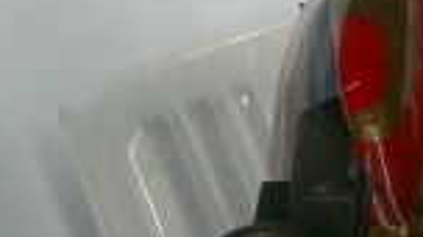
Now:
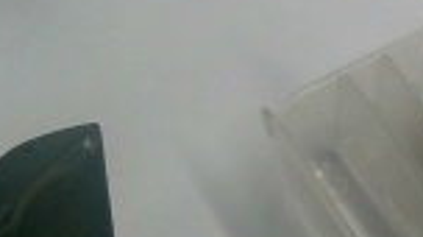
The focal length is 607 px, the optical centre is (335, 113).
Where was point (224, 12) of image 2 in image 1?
out of view
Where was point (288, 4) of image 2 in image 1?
out of view
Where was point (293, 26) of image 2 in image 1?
out of view
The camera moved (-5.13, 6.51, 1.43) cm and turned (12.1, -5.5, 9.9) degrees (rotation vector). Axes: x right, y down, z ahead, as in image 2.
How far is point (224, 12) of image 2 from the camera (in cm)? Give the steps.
Match in image 1: out of view, so can't triangulate
Depth ~ 35.0 cm
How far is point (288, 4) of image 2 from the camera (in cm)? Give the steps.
Match in image 1: out of view, so can't triangulate
Depth ~ 35.5 cm
